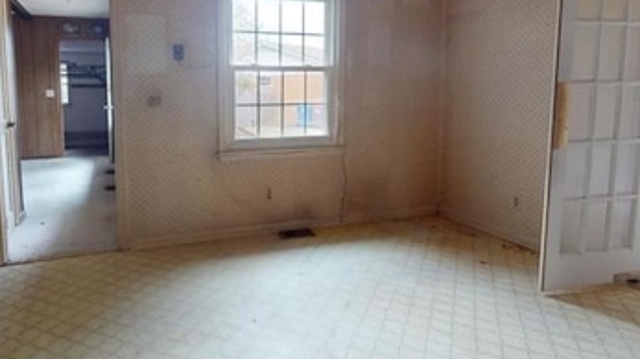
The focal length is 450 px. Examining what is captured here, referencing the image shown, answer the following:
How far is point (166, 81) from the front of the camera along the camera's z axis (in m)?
3.14

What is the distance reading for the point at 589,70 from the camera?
2.74m

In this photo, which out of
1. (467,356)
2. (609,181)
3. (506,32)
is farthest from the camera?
(506,32)

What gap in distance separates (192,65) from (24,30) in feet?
17.6

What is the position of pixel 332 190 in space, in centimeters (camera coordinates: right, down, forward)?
(7, 8, 397)

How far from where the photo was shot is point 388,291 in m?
2.85

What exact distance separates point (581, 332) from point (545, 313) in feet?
0.64

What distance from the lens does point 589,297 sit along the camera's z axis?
2.93 m

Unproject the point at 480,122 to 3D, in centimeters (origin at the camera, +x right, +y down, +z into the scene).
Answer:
(131, -51, 397)

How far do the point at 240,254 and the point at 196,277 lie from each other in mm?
458

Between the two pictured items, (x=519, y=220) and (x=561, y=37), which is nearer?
(x=561, y=37)

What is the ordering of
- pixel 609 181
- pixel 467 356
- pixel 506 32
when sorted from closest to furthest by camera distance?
pixel 467 356
pixel 609 181
pixel 506 32

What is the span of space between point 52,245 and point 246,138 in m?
1.70

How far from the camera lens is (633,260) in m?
3.13

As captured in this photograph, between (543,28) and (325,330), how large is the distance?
2590 mm

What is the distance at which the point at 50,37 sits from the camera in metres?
6.73

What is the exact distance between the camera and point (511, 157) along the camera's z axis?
12.3ft

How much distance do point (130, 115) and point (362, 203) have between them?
2.14m

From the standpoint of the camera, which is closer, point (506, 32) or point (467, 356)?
point (467, 356)

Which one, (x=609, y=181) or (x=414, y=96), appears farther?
(x=414, y=96)

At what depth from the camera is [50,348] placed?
2057 mm

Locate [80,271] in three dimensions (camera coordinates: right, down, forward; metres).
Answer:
(-1.60, 0.61, 2.85)

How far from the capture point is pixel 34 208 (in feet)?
13.7
